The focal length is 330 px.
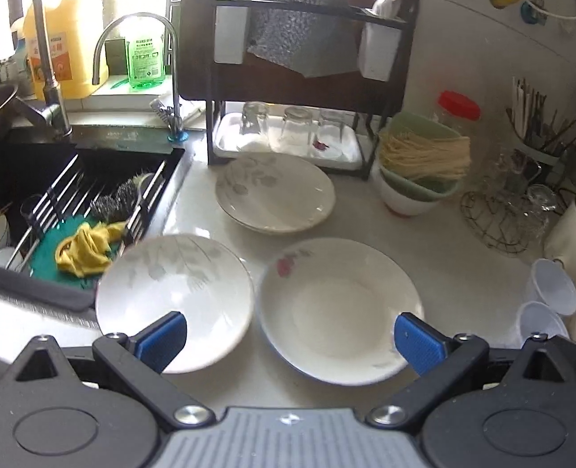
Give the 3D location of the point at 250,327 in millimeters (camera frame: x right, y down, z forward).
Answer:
(-45, 112, 391)

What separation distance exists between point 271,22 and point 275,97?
0.152 meters

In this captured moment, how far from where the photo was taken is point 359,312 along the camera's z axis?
16.46 inches

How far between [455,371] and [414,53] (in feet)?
2.171

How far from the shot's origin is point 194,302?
15.82 inches

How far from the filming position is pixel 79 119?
2.207 ft

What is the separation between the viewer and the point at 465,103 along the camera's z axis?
57.5cm

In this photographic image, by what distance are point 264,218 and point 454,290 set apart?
31.4 cm

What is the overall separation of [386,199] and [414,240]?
82 mm

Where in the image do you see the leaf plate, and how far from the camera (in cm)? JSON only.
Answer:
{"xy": [176, 288], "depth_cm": 41.1}

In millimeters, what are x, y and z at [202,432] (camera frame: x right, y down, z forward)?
(-16, 37, 53)

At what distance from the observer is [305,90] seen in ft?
1.765

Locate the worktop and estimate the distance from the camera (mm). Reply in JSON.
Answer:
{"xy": [448, 244], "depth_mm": 533}

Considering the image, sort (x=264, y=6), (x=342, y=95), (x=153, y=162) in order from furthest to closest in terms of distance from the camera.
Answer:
1. (x=153, y=162)
2. (x=342, y=95)
3. (x=264, y=6)

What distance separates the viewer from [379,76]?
1.564 ft

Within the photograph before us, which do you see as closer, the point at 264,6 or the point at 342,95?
the point at 264,6

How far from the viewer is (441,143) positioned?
48.2 centimetres

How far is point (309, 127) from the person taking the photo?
615 millimetres

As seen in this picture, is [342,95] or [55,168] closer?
[342,95]
